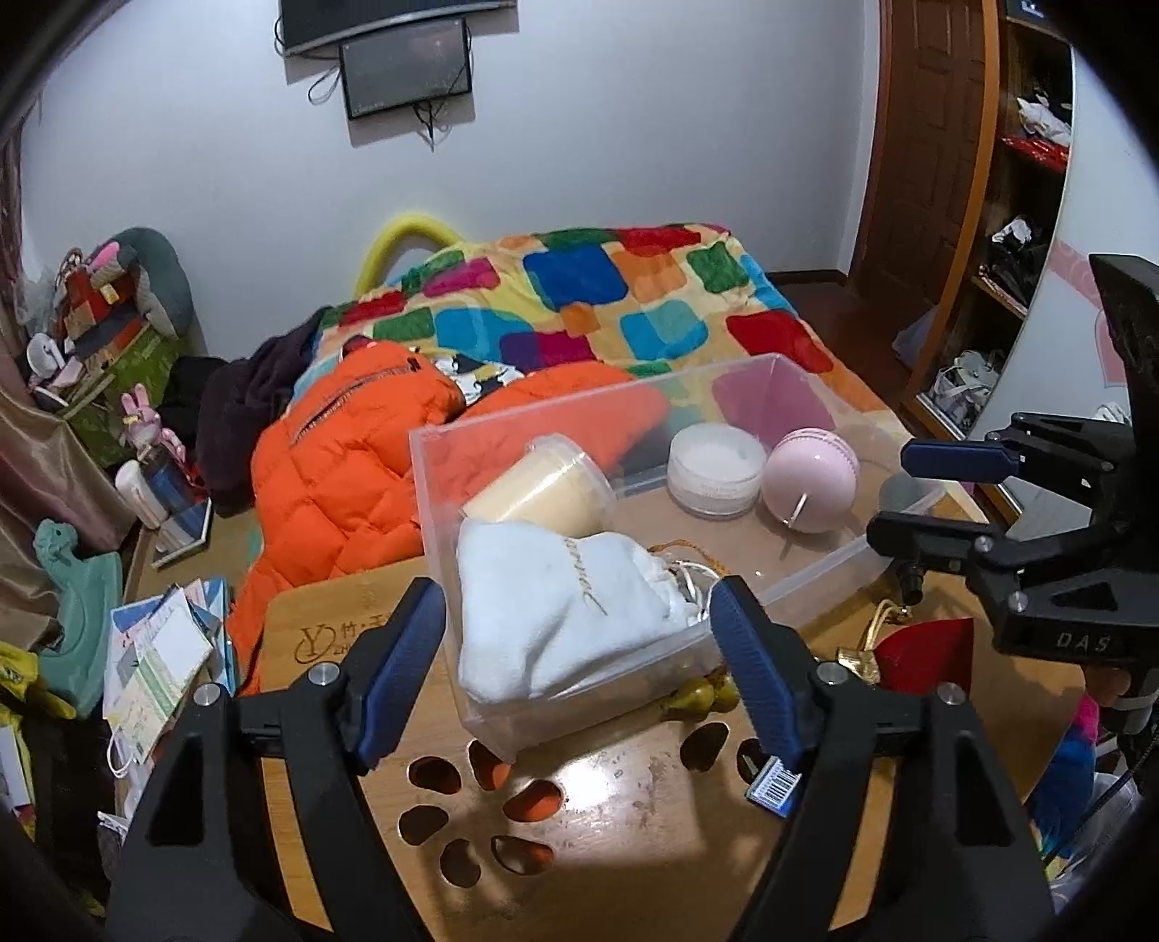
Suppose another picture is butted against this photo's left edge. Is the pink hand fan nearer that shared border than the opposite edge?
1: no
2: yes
1

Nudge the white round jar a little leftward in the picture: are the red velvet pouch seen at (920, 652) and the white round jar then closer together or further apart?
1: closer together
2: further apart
2

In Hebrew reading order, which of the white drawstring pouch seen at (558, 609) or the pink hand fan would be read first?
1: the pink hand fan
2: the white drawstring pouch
1

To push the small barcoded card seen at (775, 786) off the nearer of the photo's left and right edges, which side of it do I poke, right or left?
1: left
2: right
1

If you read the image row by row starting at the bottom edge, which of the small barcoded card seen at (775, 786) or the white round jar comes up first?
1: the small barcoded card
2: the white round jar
1

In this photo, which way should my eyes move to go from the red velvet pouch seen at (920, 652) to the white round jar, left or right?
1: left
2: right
1

